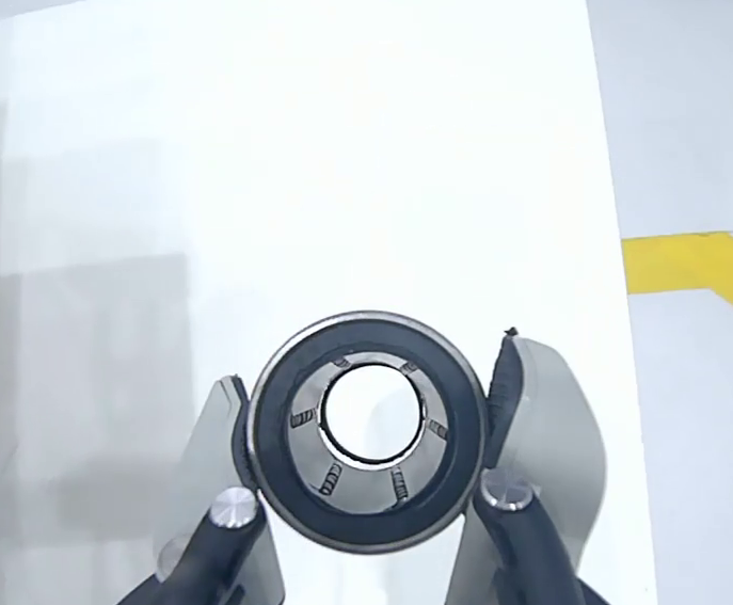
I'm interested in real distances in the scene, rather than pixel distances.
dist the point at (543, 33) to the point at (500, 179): 0.091 m
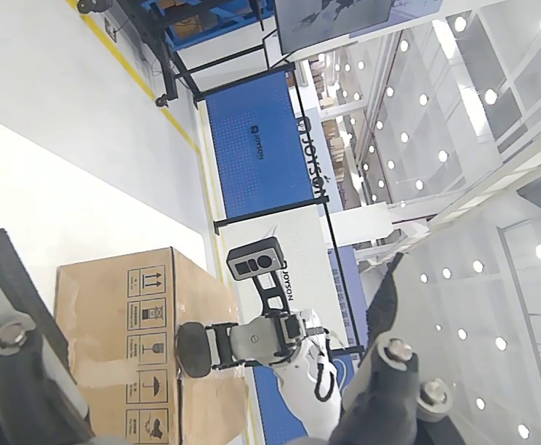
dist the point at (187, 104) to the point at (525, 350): 5.309 m
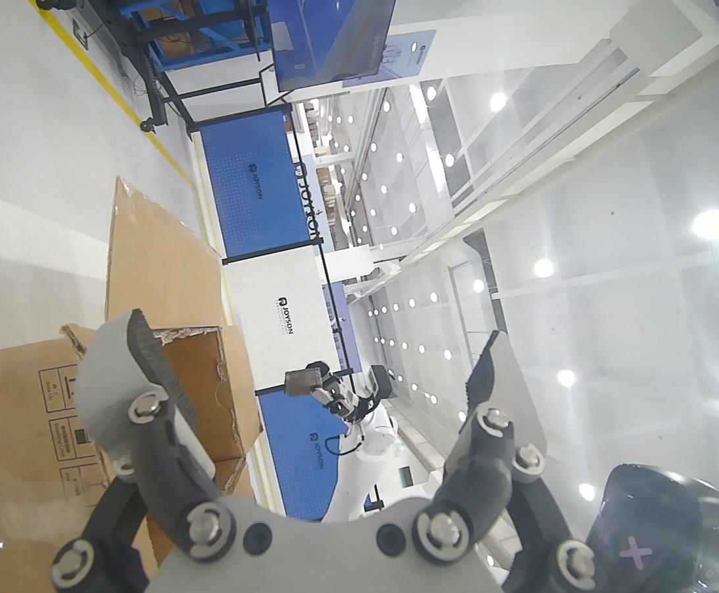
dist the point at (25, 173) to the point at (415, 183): 5.445 m
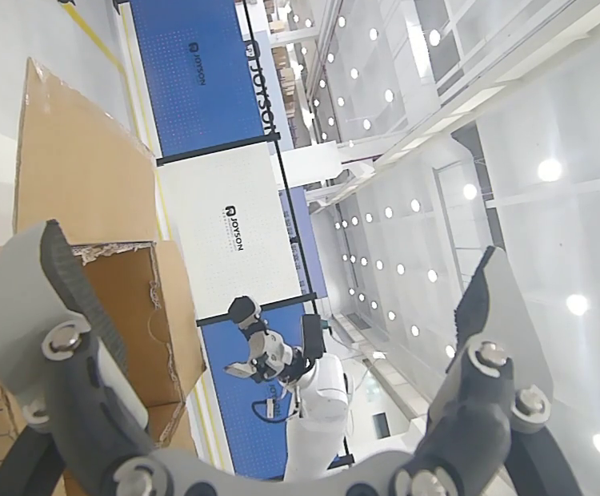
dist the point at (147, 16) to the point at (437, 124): 3.537 m
